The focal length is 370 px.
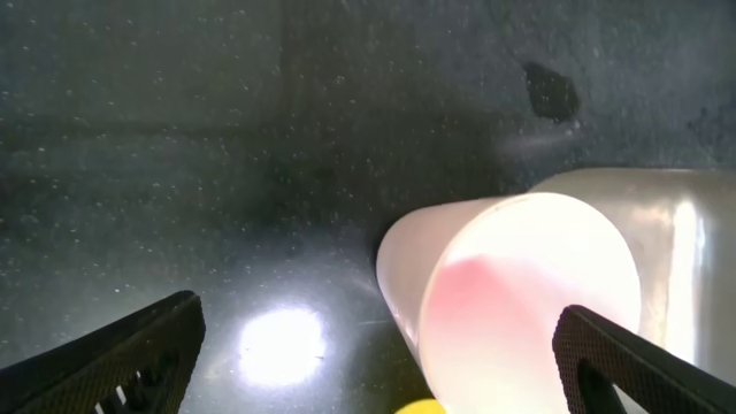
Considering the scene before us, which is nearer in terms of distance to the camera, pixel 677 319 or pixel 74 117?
pixel 74 117

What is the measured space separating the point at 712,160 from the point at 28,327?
0.42m

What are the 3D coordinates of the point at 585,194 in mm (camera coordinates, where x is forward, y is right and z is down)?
(235, 143, -8)

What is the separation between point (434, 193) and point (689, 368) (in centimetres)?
14.3

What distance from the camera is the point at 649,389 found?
67 millimetres

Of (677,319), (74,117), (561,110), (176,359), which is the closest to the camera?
(176,359)

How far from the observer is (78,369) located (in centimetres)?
6.0

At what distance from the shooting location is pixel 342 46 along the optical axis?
18.4 centimetres

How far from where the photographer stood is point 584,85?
23.2cm

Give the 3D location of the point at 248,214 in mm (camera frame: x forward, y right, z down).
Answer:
(175, -53, 3)

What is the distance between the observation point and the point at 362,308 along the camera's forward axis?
0.19m

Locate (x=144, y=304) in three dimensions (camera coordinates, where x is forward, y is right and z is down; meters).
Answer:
(0.164, -0.096, 0.043)

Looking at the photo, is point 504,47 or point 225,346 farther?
point 504,47

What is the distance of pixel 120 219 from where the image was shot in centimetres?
16.0

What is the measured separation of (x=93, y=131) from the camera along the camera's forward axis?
0.507 ft

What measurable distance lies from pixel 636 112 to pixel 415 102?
0.535 ft

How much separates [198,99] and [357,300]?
12.2cm

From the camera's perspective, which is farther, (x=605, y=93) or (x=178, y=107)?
(x=605, y=93)

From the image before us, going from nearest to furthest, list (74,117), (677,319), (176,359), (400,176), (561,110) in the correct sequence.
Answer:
(176,359) < (74,117) < (400,176) < (561,110) < (677,319)

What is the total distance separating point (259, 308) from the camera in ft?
0.58

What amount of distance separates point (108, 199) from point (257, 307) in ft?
0.26

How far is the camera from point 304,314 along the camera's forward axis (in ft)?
0.60
